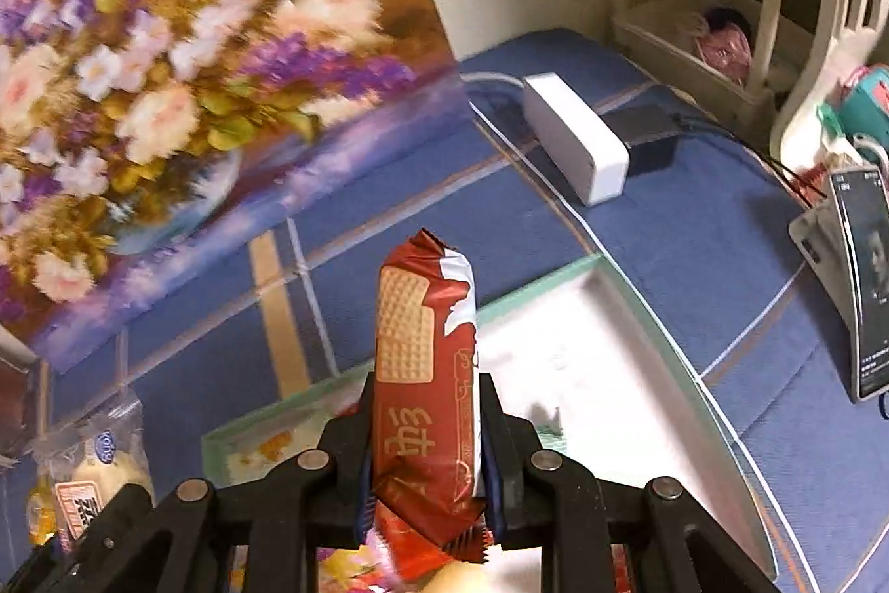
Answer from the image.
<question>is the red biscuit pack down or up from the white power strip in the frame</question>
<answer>Down.</answer>
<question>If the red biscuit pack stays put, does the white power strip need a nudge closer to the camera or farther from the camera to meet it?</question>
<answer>Closer.</answer>
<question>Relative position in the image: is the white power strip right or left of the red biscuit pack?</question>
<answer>Right.</answer>
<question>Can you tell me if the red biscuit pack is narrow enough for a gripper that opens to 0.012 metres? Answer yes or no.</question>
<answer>No.</answer>
